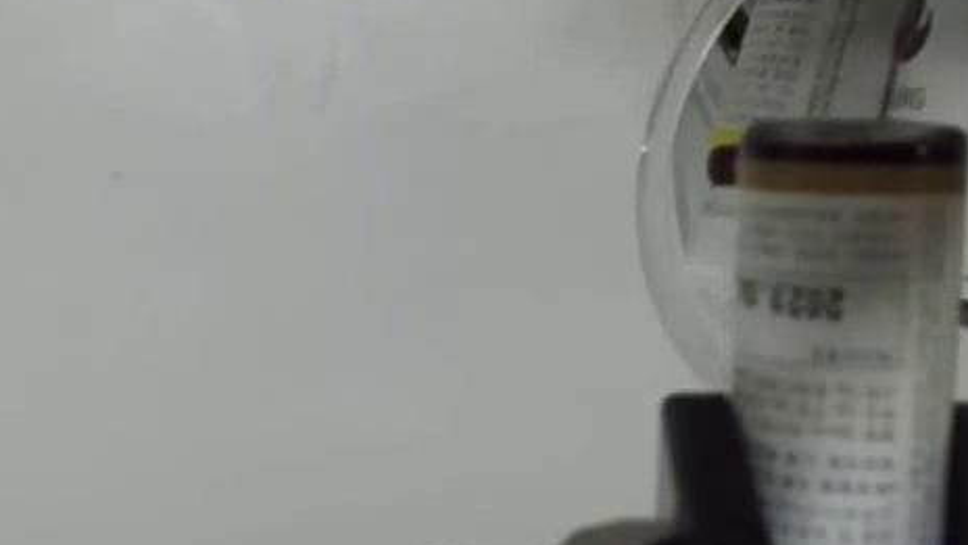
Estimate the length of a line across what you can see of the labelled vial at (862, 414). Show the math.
True span ~ 2.2 cm
Edges: (736, 408), (953, 419)
Span in the image = sqrt((953 - 736)**2 + (419 - 408)**2) = 217 px
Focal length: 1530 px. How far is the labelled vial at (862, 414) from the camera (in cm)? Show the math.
Depth = focal length * true span / span in the image = 1530 * 2.2 / 217 = 15.5 cm
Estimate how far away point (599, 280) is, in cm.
31.5
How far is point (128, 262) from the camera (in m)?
0.31
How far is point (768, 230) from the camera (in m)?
0.16
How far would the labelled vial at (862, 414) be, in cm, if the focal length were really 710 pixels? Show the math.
Depth = focal length * true span / span in the image = 710 * 2.2 / 217 = 7.2 cm
